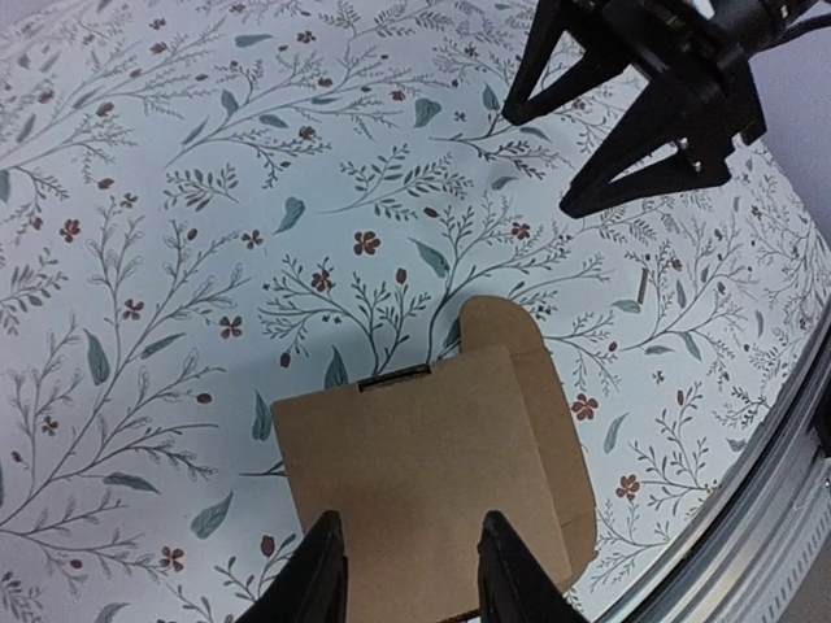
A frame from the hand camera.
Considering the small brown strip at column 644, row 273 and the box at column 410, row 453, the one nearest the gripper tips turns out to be the box.
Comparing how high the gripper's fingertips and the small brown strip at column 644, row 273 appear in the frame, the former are lower.
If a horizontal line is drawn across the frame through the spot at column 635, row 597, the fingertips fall above it.
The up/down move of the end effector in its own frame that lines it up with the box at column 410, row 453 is 3.7 cm down.
